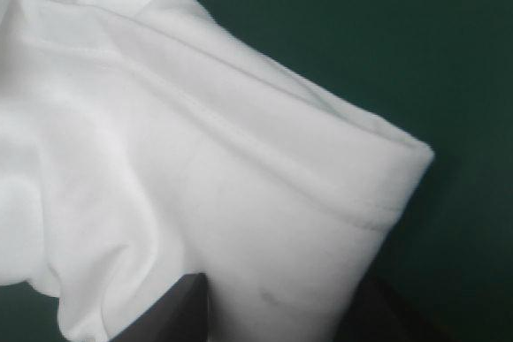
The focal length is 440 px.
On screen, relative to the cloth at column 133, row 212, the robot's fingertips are lower.
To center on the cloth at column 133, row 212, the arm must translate left.
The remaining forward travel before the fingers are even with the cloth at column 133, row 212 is 0.030m.
